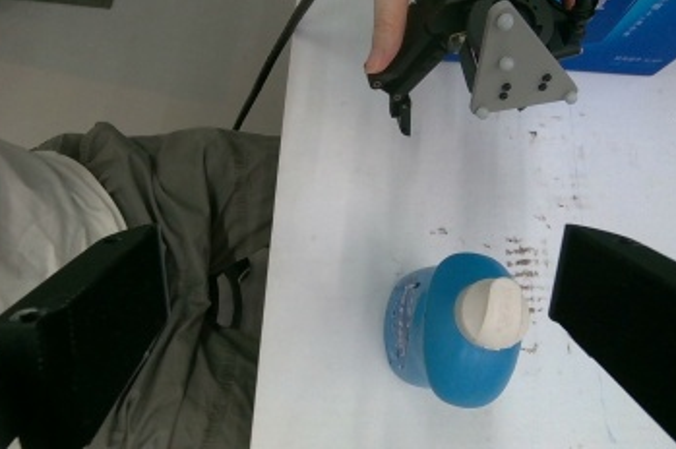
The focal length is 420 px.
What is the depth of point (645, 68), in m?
0.437
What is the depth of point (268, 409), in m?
0.365
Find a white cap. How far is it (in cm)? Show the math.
Location: (492, 314)
Endpoints: (459, 329), (525, 301)
Apparent size = sqrt((525 - 459)^2 + (329 - 301)^2) = 72 px
True size ≈ 3.3 cm
Depth = focal length * true size / apparent size = 420 * 3.3 / 72 = 19.2 cm
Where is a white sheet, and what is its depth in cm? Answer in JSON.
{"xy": [10, 208], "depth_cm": 39.7}
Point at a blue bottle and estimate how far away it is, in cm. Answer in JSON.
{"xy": [458, 316], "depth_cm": 20.8}
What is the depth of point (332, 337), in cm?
38.0
